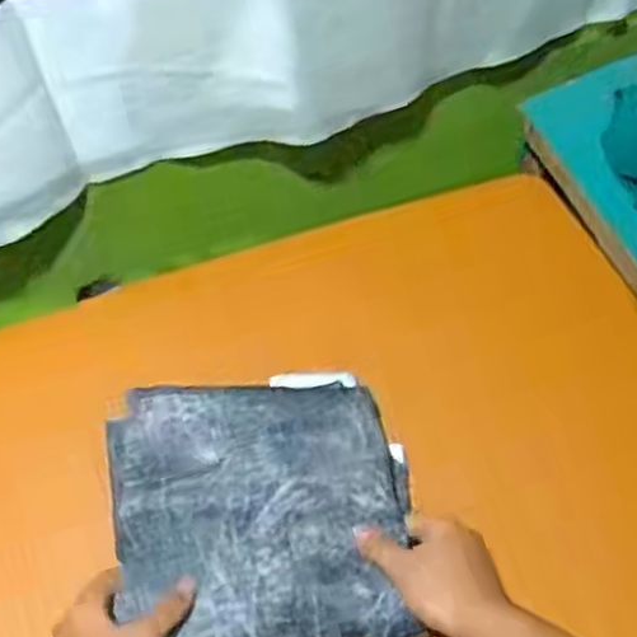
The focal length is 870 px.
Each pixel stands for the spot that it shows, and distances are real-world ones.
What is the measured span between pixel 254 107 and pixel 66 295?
13.48 inches

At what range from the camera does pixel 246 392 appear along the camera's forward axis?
2.019ft

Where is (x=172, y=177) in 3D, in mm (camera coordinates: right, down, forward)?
(-169, -164, 1040)

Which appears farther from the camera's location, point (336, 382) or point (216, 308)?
point (216, 308)

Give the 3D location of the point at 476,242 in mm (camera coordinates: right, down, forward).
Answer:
(149, -72, 818)

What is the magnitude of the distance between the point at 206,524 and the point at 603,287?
399 millimetres

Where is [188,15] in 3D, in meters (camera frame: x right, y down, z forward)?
(-0.111, -0.260, 0.772)

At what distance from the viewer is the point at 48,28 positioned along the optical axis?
74.5 cm

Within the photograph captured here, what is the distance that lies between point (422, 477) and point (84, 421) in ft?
1.031

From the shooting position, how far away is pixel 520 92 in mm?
1087

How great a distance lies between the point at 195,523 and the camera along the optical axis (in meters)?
0.569

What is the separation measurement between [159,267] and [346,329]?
1.032ft

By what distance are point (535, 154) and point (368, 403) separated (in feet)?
1.622

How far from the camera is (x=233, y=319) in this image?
0.871 m

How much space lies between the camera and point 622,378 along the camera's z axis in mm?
729

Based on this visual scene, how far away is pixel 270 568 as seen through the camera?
0.559m

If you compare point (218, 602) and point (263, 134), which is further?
point (263, 134)

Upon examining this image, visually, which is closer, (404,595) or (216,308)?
(404,595)

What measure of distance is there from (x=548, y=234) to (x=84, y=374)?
445mm

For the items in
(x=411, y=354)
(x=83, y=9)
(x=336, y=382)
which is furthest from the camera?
(x=411, y=354)

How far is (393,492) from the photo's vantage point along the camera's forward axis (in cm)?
61.4

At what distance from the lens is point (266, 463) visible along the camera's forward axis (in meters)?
0.585

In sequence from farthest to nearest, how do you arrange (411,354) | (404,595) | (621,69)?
(621,69)
(411,354)
(404,595)
